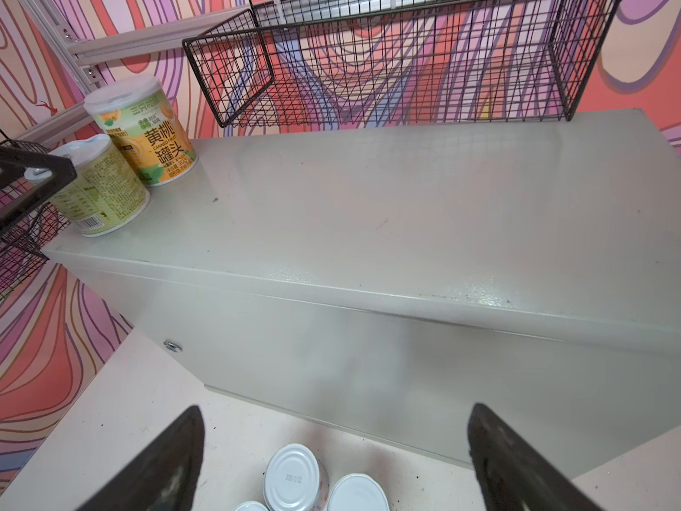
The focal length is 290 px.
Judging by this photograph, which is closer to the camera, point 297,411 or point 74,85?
point 297,411

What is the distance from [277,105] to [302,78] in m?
0.069

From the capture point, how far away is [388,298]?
0.179 m

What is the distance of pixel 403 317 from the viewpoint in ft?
0.620

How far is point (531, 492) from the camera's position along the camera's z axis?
0.067 metres

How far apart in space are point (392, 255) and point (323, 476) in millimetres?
349

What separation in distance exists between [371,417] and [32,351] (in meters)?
0.668

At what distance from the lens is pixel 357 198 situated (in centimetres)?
24.3

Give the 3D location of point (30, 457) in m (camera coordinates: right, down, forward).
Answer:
(-0.621, 0.380, 0.562)

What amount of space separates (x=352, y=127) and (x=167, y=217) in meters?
0.343

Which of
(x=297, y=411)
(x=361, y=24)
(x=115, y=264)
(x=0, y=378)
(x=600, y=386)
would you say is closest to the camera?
(x=600, y=386)

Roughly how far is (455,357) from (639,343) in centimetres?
9.2

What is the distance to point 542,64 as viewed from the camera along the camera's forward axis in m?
0.374

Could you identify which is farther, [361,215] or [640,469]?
[640,469]

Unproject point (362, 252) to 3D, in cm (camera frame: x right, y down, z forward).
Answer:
(1.4, -0.2, 20.3)

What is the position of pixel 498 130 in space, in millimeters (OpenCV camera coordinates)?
(142, -106, 268)

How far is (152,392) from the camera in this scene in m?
0.553

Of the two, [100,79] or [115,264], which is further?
[100,79]

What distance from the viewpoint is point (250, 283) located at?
213 millimetres

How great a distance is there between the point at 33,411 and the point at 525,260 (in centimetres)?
86.6

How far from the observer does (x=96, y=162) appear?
9.92 inches

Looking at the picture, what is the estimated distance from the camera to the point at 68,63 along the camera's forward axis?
0.544 m

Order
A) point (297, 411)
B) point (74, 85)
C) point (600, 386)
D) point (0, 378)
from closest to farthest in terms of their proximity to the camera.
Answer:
point (600, 386) < point (297, 411) < point (0, 378) < point (74, 85)
